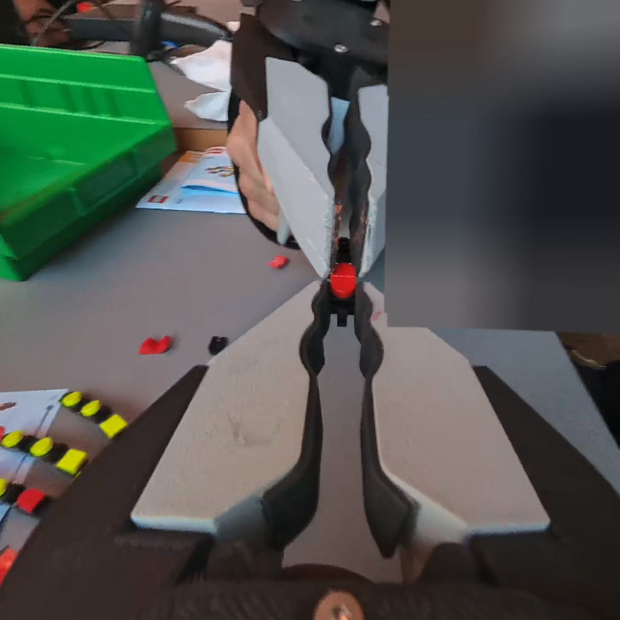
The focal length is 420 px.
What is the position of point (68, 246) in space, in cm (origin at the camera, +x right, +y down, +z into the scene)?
(-18.6, -5.0, 35.1)

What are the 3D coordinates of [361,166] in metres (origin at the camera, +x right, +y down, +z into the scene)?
(0.020, -0.054, 0.159)

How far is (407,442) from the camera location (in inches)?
2.94

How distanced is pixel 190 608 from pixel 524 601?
0.133ft

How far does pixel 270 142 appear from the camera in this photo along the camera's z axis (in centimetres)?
15.7

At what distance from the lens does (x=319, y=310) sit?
0.12 metres

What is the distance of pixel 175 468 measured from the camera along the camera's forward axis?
7.3 cm

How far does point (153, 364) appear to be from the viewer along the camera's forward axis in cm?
25.4

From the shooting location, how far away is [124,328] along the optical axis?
27.8 centimetres

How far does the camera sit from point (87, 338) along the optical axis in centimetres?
27.2

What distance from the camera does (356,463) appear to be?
0.20 m

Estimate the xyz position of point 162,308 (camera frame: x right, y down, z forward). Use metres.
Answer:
(-0.096, -0.001, 0.292)

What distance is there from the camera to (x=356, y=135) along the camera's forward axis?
0.567 feet
